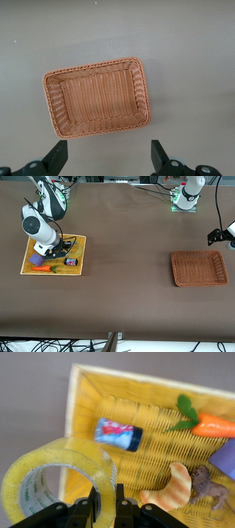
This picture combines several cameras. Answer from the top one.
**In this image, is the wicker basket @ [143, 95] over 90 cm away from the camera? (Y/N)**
N

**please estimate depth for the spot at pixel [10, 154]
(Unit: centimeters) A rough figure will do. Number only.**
58

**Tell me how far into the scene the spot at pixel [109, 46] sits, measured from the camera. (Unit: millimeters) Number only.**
523

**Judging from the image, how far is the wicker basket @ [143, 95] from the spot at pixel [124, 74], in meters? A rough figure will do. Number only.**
0.11

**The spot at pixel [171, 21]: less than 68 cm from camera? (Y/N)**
Y

